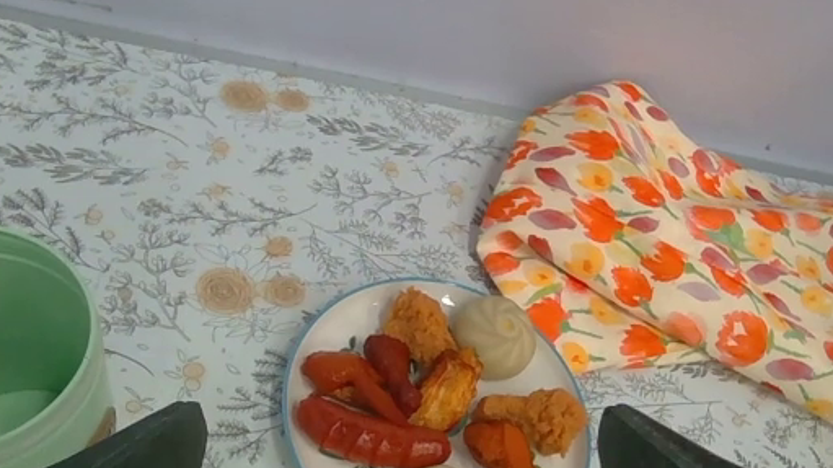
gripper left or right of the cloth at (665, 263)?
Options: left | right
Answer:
left
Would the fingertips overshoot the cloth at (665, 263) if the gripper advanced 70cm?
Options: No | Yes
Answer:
Yes
